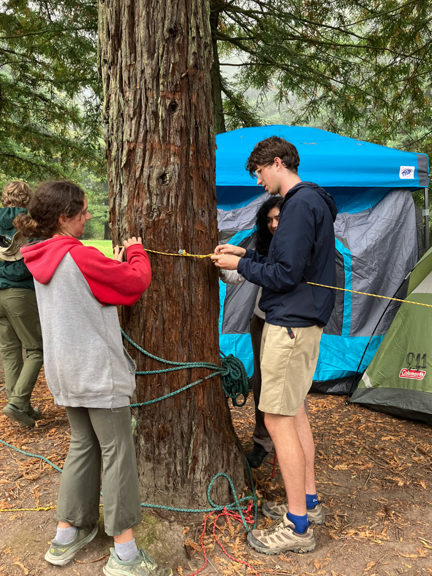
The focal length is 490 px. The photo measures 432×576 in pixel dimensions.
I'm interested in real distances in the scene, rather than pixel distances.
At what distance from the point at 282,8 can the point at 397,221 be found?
10.7ft

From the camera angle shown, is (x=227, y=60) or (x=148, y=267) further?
(x=227, y=60)

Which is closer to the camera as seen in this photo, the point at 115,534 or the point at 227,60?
the point at 115,534

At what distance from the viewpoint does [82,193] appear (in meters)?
2.10

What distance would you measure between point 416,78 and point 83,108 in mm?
4657

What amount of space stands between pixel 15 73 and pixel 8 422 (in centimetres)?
595

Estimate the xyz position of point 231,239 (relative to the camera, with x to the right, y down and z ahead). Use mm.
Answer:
(157, -476, 4793)

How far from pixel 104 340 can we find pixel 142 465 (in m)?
0.81

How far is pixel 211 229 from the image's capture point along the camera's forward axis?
2492mm

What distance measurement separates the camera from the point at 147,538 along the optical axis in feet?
7.30

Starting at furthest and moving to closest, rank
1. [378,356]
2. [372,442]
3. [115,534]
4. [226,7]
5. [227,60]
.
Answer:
[227,60] → [226,7] → [378,356] → [372,442] → [115,534]

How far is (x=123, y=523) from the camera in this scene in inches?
79.1

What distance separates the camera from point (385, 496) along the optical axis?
289 centimetres

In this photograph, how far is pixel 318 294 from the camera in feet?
7.39

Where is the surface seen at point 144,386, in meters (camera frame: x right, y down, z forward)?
(-0.36, 0.49, 2.41)

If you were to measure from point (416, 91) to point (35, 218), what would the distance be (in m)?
6.45

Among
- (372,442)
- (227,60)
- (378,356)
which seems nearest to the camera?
(372,442)

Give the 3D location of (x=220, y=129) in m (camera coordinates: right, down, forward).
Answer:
(0.06, -2.15, 6.61)

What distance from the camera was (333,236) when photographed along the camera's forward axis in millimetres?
2294

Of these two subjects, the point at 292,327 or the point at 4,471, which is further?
the point at 4,471

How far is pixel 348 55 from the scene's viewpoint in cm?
686

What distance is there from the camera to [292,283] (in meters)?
2.15

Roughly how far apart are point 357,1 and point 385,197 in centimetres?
313
